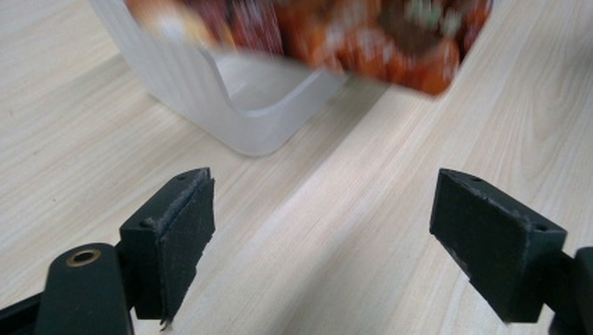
[request] Please tell me the depth of the surface at [463, 194] as seen from the camera.
(A) 6 cm
(B) 4 cm
(C) 12 cm
(D) 8 cm
[reply] D
[request] Please tell me the depth of the surface at [467, 165] as seen from the camera.
(A) 31 cm
(B) 21 cm
[reply] B
[request] Please tell me the depth of the surface at [196, 184] as seen from the camera.
(A) 6 cm
(B) 9 cm
(C) 4 cm
(D) 2 cm
[reply] B
[request] Please tell me the depth of the surface at [425, 101] as seen from the camera.
(A) 14 cm
(B) 24 cm
[reply] B
[request] Please tell me the depth of the surface at [122, 196] as seen from the camera.
(A) 47 cm
(B) 30 cm
(C) 19 cm
(D) 12 cm
[reply] C
